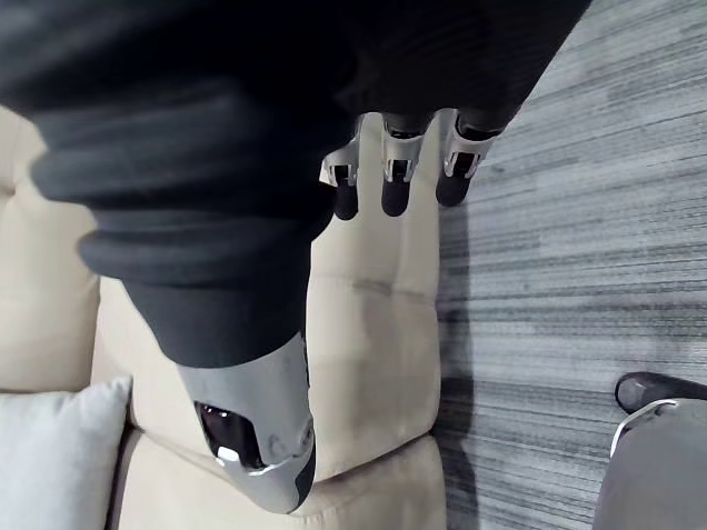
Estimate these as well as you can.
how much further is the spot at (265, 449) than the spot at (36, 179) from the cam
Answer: 2.1 centimeters
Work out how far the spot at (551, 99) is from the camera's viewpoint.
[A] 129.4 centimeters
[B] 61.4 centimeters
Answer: B
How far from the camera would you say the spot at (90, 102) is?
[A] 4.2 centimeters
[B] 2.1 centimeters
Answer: A
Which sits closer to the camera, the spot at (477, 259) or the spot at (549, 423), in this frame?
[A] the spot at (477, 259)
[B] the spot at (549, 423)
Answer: B
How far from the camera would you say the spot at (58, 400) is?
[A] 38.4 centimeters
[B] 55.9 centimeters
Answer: B
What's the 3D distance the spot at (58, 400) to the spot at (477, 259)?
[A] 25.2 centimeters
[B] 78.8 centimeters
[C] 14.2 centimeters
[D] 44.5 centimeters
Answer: B
